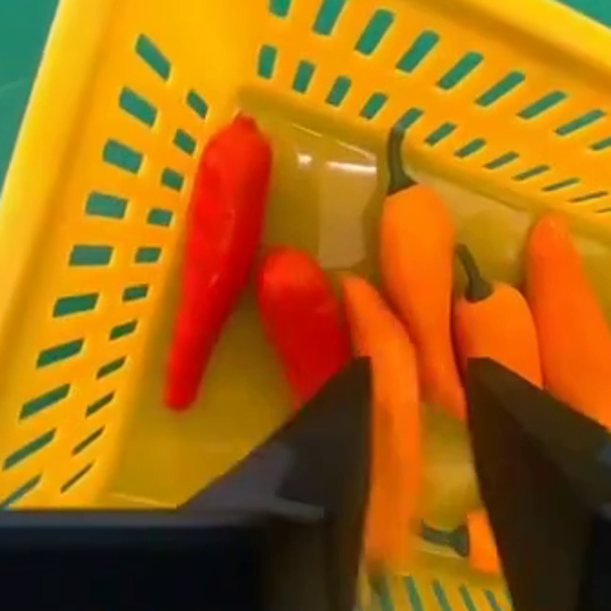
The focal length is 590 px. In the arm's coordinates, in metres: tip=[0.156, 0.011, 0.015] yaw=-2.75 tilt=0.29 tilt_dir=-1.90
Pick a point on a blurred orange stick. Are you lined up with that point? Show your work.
Blurred orange stick: at (391, 420)
Spot straight below the gripper: (427, 383)
Gap right in the image ≈ -0.008 m
Gap up in the image ≈ -0.006 m
Image right, in the arm's axes = (cos(yaw), sin(yaw)) = (cos(-2.75), sin(-2.75)) = (-0.924, -0.382)
Image up, in the arm's axes = (-sin(yaw), cos(yaw)) = (0.382, -0.924)
Move = gap right · image right + gap up · image up = -0.008 · (-0.924, -0.382) + (-0.006) · (0.382, -0.924) = (0.005, 0.009) m
Goal = tip + move = (0.156, 0.011) + (0.005, 0.009) = (0.161, 0.020) m
Length of the move = √(0.005² + 0.009²) = 0.010 m
Lined up (within 0.02 m)? 0.010 < 0.02, so yes
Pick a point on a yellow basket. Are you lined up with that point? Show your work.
Yellow basket: at (315, 126)
Spot straight below the gripper: (427, 383)
Gap right in the image ≈ -0.020 m
Gap up in the image ≈ 0.049 m
Image right, in the arm's axes = (cos(yaw), sin(yaw)) = (cos(-2.75), sin(-2.75)) = (-0.924, -0.382)
Image up, in the arm's axes = (-sin(yaw), cos(yaw)) = (0.382, -0.924)
Move = gap right · image right + gap up · image up = -0.020 · (-0.924, -0.382) + 0.049 · (0.382, -0.924) = (0.037, -0.038) m
Goal = tip + move = (0.156, 0.011) + (0.037, -0.038) = (0.193, -0.027) m
Length of the move = √(0.037² + (-0.038)²) = 0.053 m
Lined up (within 0.02 m)? 0.053 ≥ 0.02, so no
